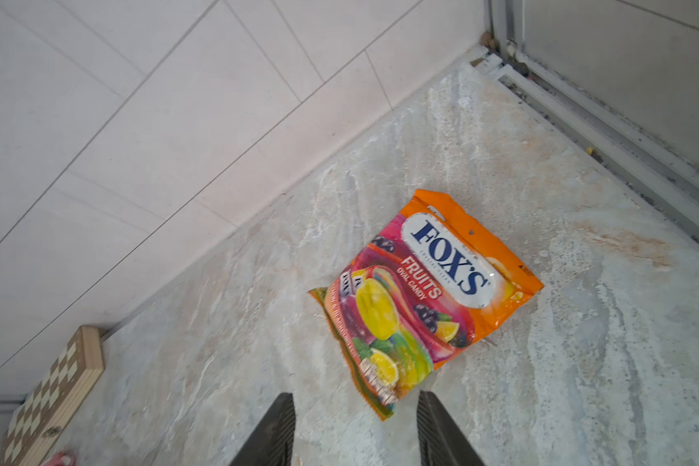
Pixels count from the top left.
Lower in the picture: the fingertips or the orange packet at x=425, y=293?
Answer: The fingertips are lower in the picture.
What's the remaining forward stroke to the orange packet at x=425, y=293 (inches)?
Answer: 5.0 in forward.
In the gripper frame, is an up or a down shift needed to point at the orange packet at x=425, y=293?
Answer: Go down.
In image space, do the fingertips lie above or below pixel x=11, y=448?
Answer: The fingertips appear above pixel x=11, y=448 in the image.
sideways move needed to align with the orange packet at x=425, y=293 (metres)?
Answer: From here, 0.062 m right.
